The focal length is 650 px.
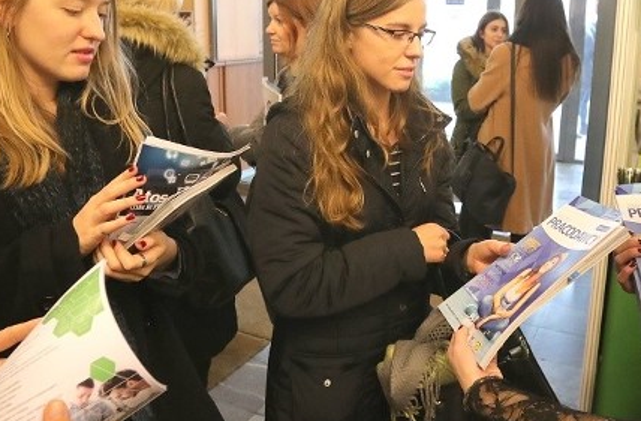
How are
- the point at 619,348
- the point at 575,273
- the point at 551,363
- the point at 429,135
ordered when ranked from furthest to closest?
the point at 551,363, the point at 619,348, the point at 429,135, the point at 575,273

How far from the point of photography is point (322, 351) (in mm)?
1480

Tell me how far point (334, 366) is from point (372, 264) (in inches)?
10.3

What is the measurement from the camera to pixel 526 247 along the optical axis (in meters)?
1.20

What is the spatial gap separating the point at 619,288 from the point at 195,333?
1.32 metres

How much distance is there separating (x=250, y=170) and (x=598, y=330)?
4215mm

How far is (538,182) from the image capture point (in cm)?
365

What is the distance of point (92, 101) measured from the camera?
60.7 inches

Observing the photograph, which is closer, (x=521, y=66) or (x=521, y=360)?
(x=521, y=360)

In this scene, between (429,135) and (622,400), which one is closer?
(429,135)

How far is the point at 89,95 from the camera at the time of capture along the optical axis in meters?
1.53

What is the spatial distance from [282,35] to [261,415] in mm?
1670

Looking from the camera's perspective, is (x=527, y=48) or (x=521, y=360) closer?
(x=521, y=360)

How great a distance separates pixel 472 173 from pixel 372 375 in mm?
2029

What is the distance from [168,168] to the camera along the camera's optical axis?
4.01 ft

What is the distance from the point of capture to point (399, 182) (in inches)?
59.3

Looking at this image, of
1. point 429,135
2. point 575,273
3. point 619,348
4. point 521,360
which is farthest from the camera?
point 619,348

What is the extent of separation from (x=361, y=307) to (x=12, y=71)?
89cm

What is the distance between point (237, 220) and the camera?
174 cm

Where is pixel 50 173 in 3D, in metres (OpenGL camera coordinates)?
(-0.55, 0.08, -1.43)

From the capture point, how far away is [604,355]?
210cm

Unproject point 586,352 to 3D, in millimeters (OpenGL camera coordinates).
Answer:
(957, -511, -2275)

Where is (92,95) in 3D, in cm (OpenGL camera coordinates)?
(-51, 27, -154)
